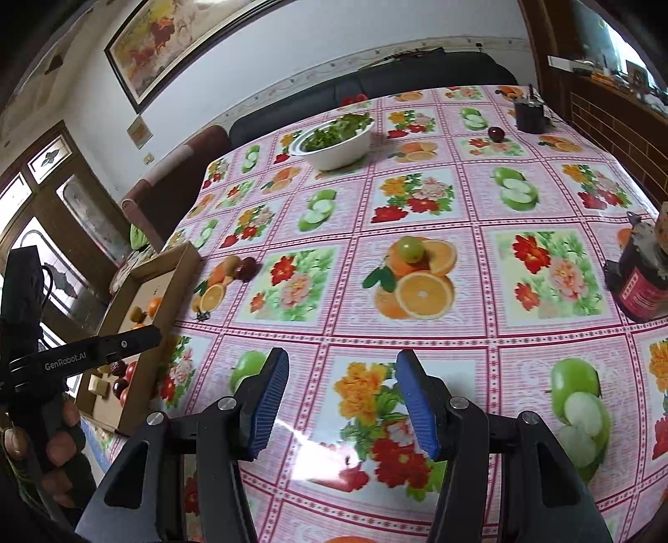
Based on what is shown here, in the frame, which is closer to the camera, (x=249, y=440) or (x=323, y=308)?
(x=249, y=440)

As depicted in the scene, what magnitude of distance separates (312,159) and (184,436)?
0.382 meters

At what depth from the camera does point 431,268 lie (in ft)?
0.670

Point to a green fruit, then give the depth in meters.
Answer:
(411, 249), 0.204 meters

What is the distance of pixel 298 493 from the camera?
12.3 centimetres

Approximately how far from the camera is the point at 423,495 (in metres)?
0.102

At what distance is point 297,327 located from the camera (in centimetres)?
21.6

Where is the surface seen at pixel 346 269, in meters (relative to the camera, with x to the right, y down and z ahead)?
(0.005, -0.017, 0.239)

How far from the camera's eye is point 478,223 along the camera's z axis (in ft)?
0.706

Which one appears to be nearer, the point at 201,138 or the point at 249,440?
the point at 249,440

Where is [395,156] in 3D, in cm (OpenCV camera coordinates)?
(8.2, -19.9, 35.0)

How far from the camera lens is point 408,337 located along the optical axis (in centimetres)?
17.4

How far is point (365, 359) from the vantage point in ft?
0.574

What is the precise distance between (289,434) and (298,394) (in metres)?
0.031

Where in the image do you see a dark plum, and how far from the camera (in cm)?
(496, 133), 28.3 cm

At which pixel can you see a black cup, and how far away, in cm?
[528, 114], 26.3 cm

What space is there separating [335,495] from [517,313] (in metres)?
0.169

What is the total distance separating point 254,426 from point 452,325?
0.145 meters

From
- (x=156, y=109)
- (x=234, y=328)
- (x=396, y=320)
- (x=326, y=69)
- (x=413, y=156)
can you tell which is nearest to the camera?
(x=396, y=320)

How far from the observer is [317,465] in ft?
0.441

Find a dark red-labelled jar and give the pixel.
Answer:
(641, 284)
